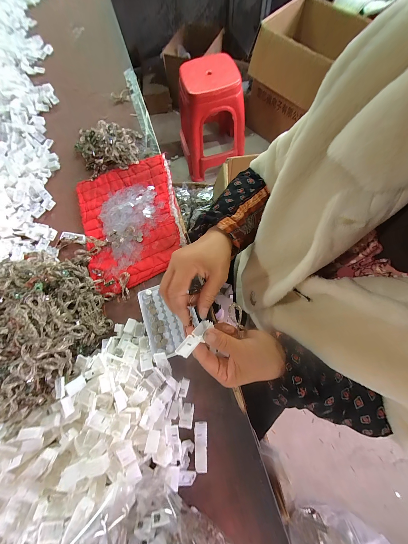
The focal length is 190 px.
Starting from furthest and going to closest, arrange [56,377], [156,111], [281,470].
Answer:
[156,111], [281,470], [56,377]

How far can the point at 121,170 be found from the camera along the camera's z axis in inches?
18.91

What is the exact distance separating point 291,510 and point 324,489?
17.1 cm

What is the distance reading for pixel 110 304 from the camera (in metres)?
0.391

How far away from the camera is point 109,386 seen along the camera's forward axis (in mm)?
295

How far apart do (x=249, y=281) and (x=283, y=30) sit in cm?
160.9

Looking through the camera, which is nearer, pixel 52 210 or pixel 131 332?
pixel 131 332

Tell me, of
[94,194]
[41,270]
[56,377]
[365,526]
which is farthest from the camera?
[365,526]

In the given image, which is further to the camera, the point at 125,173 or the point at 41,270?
the point at 125,173

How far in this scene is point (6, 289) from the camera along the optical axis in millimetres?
340

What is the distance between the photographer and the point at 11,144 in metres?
0.523

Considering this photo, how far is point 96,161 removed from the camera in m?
0.474

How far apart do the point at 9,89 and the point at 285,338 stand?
99.9 cm

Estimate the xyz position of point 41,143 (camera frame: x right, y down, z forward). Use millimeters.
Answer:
(-452, -357, 535)

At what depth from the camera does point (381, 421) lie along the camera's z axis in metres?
0.245

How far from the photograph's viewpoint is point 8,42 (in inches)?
26.52

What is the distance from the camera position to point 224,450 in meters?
0.319

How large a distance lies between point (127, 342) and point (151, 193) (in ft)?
1.085

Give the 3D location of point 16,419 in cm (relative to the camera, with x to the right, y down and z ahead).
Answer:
(-26.9, 21.2, 27.6)

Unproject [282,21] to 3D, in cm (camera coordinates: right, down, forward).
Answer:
(43.0, -136.7, 105.0)

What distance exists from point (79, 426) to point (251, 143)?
5.678ft

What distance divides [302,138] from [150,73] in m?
1.995

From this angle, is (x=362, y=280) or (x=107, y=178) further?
(x=107, y=178)
